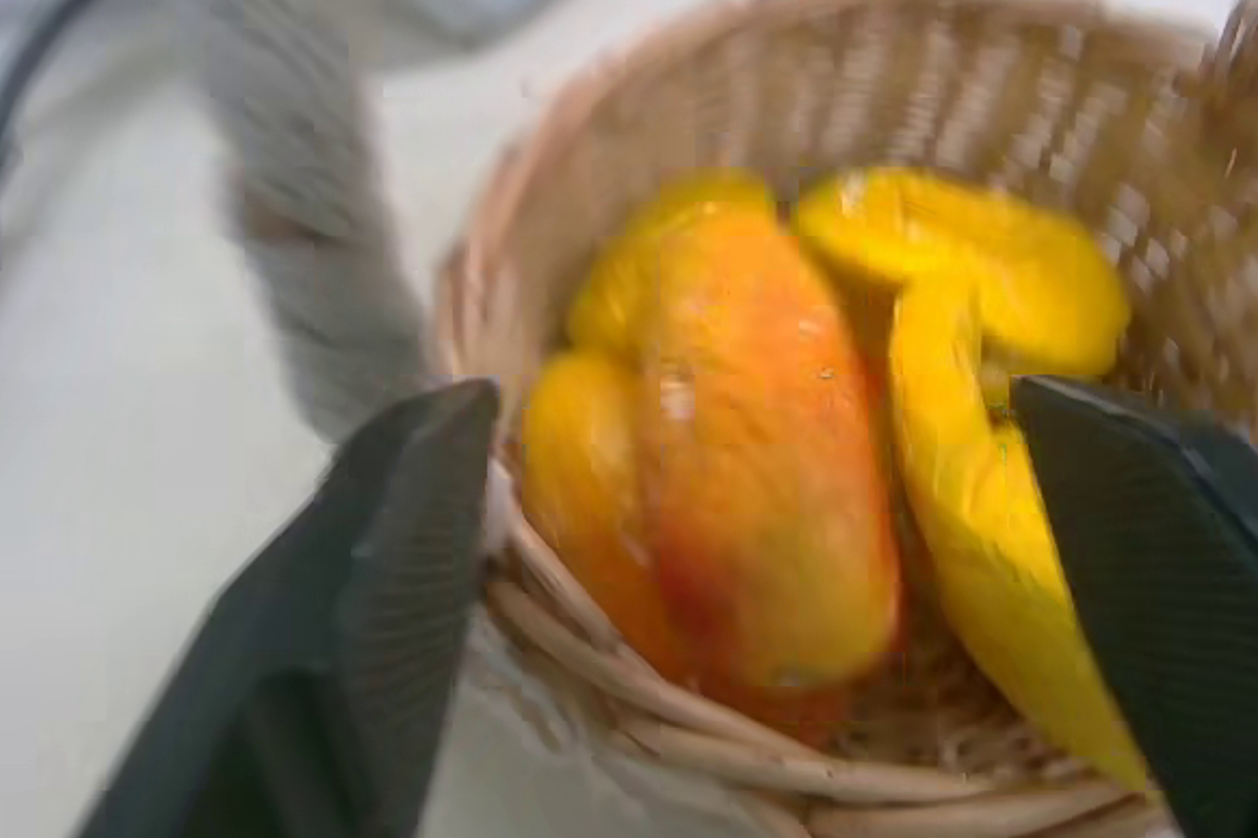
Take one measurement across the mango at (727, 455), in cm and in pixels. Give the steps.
True size ≈ 4.6 cm
Edge pixels: (641, 467), (873, 437)
Size in pixels = √((873 − 641)² + (467 − 437)²) = 234 px
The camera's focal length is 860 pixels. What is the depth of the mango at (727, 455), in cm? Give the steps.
Distance from the camera = focal length × true size ÷ size in pixels = 860 × 4.6 ÷ 234 = 16.9 cm
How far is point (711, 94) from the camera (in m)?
0.254
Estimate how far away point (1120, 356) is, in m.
0.239
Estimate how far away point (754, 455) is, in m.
0.159
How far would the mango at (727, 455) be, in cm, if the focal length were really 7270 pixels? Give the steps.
Distance from the camera = focal length × true size ÷ size in pixels = 7270 × 4.6 ÷ 234 = 142.9 cm
